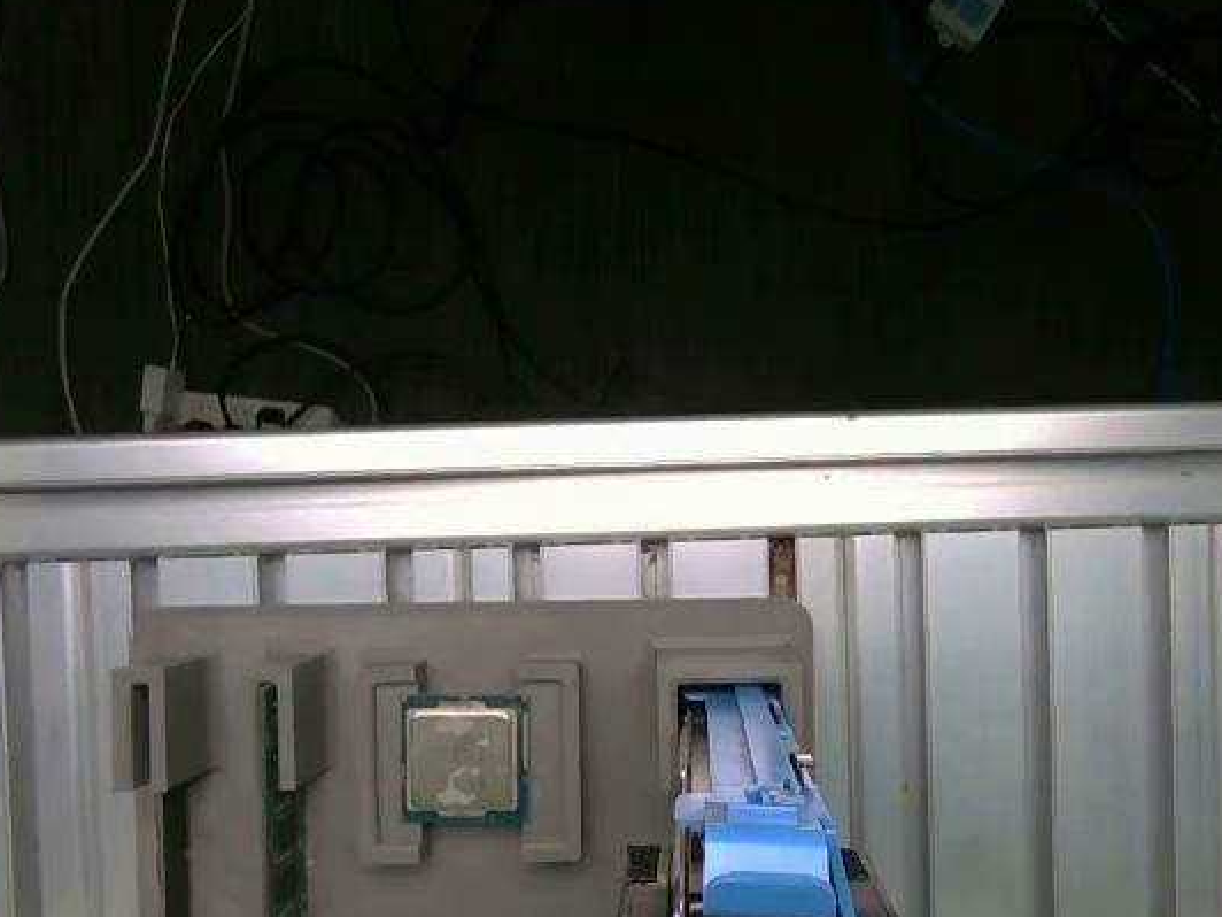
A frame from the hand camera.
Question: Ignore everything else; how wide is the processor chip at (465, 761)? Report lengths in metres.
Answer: Maybe 0.036 metres.

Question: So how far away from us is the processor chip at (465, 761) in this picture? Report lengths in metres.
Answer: That's 0.264 metres.

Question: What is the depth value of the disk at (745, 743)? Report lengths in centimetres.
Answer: Its depth is about 19.5 centimetres.

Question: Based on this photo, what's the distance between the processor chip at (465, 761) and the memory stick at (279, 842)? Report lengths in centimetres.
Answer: I'd say 5.6 centimetres.

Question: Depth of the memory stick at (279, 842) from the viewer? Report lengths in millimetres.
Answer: Roughly 257 millimetres from the viewpoint.

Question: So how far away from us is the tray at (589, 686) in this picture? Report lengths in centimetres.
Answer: Roughly 27.6 centimetres.

